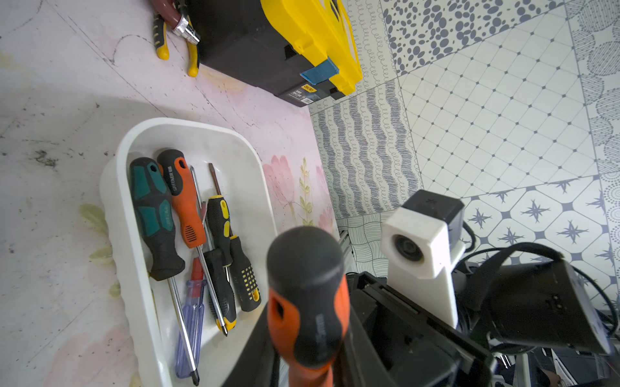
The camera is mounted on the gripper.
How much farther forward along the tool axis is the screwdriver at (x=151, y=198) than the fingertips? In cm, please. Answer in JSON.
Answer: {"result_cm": 11.1}
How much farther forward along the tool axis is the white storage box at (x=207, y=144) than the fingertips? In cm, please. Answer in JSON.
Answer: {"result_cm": 20.0}
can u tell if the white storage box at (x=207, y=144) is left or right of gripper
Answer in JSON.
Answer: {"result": "left"}
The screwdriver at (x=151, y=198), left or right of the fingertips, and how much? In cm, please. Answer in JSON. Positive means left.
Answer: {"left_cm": 14.0}
